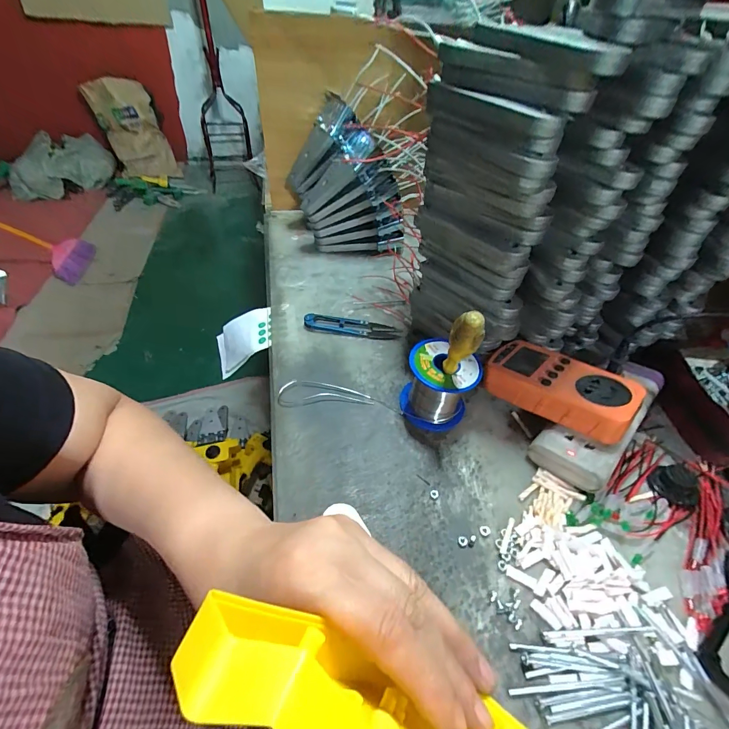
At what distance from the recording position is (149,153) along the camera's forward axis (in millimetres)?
2191

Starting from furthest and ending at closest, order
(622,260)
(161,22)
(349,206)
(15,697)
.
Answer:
1. (161,22)
2. (349,206)
3. (622,260)
4. (15,697)

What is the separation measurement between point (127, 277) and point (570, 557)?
6.589 feet

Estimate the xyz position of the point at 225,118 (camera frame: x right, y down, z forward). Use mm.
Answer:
(-792, -1400, 2068)

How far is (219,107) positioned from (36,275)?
1296mm

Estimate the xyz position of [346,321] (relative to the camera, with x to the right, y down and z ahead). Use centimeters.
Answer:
(-2.2, -5.2, 44.4)

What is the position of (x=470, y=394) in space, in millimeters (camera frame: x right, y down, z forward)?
(114, 32, 389)

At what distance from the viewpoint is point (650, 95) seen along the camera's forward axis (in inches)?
9.43

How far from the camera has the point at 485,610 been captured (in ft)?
0.830

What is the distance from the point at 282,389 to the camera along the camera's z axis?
372mm

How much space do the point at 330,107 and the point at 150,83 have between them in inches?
94.69

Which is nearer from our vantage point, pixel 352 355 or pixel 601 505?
pixel 601 505

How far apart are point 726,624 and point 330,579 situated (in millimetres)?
303

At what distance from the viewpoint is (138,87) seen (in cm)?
212.7

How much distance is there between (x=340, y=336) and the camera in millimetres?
440

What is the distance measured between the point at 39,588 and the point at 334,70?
656 mm

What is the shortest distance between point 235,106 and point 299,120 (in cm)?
197.3

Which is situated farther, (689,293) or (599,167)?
(689,293)

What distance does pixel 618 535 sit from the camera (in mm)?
294

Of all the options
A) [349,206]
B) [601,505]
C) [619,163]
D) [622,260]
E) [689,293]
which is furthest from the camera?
[349,206]

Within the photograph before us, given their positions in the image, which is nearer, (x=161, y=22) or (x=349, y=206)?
(x=349, y=206)

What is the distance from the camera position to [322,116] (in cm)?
52.2

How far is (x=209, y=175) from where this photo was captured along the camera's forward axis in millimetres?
2318
